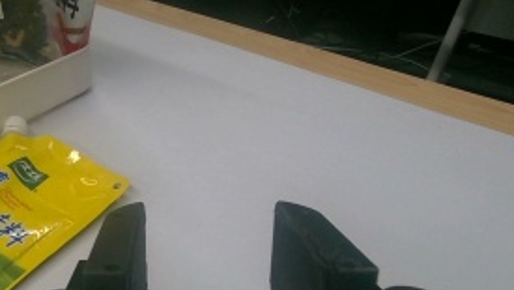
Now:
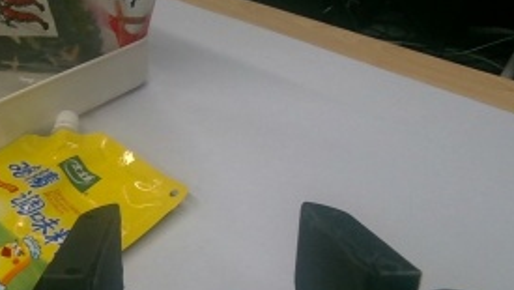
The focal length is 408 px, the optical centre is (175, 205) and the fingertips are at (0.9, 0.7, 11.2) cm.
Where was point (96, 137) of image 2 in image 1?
[43, 140]
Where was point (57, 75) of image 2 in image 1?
[3, 83]
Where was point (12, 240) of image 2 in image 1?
out of view
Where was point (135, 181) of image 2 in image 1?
[81, 177]
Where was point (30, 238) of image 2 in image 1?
out of view
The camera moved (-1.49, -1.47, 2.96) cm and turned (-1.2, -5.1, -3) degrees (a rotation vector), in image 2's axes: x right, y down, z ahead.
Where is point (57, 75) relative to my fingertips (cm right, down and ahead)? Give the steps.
Same point in image 1: (3, 83)
Lens distortion: small
With the camera's turn undone = (3, 83) rotated by (1.2, 5.1, 3) degrees = (50, 70)
Disparity in x = 50 - 57 = -7 px, too small to triangulate
Estimated depth ≈ 32.7 cm
Right of the camera = (x - centre x) × depth / focal length = (57 - 175) × 32.7 / 408 = -9.5 cm
Down from the camera = (y - centre y) × depth / focal length = (75 - 205) × 32.7 / 408 = -10.4 cm
From the fingertips = (right, down, depth) - fingertips = (-9.5, -10.4, 32.7) - (0.9, 0.7, 11.2) = (-10.4, -11.1, 21.5) cm
Would closing now pinch that exact spot? no
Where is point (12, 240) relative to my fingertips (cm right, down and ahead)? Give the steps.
Same point in image 1: out of view, so can't triangulate
Estimated depth ≈ 25.7 cm
Right of the camera = (x - centre x) × depth / focal length = (12 - 175) × 25.7 / 408 = -10.3 cm
Down from the camera = (y - centre y) × depth / focal length = (240 - 205) × 25.7 / 408 = 2.2 cm
From the fingertips = (right, down, depth) - fingertips = (-10.3, 2.2, 25.7) - (0.9, 0.7, 11.2) = (-11.2, 1.5, 14.5) cm
Would closing now pinch that exact spot? no
